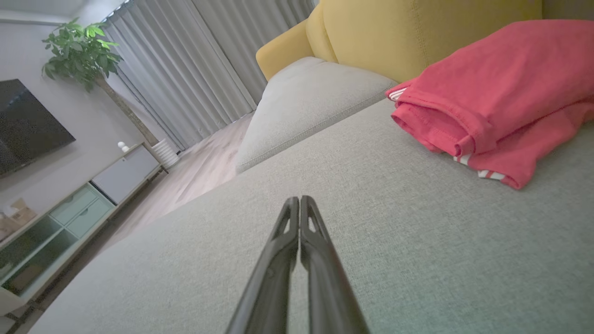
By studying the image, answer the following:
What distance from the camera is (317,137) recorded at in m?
0.440

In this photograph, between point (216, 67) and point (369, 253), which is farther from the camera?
point (216, 67)

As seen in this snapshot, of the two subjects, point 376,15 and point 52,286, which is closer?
point 376,15

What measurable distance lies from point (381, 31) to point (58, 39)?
3.463 meters

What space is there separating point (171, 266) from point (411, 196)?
313mm

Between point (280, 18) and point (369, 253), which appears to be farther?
point (280, 18)

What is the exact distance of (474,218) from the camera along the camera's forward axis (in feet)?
0.548

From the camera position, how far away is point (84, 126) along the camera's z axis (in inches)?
97.50

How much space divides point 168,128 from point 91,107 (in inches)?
42.73

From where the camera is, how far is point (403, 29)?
1.730 feet

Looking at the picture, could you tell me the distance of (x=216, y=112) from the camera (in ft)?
11.805

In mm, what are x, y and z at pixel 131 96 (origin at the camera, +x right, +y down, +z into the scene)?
(-2498, -1338, 3373)

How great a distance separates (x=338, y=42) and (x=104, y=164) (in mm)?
2765

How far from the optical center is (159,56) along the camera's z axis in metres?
3.168

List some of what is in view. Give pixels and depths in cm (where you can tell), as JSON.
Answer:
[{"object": "dark screen", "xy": [23, 125]}, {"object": "low cabinet", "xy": [69, 208], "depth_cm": 175.7}, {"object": "leafy plant", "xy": [80, 51], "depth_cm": 233.6}]

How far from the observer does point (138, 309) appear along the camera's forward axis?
0.899 feet

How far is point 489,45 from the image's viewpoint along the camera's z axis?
0.224 meters

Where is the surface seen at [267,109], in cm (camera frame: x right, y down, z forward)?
(-12.5, -32.1, 96.9)
